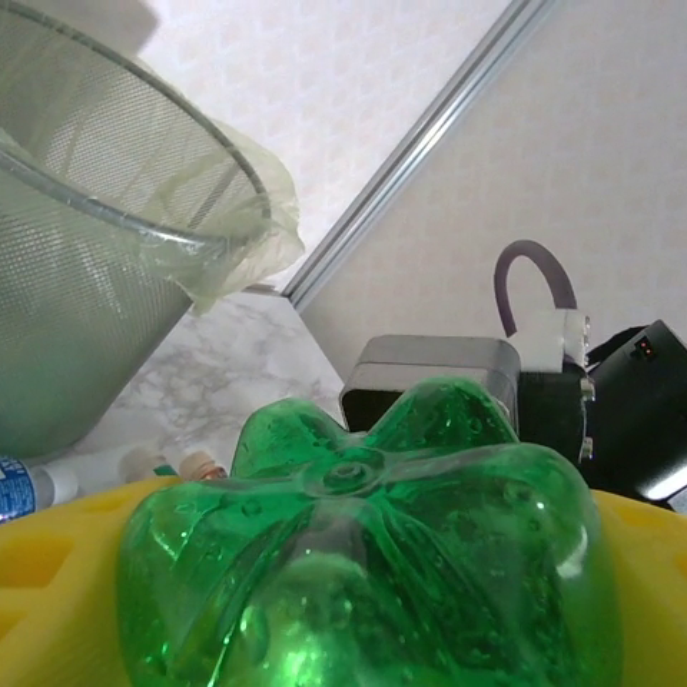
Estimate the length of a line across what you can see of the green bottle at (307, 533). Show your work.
Physical size: about 6.1 cm
Edge pixels: (125, 533), (601, 533)
Apparent size = 601 - 125 = 476 px
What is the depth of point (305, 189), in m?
0.856
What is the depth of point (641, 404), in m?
0.205
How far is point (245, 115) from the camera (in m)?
0.684
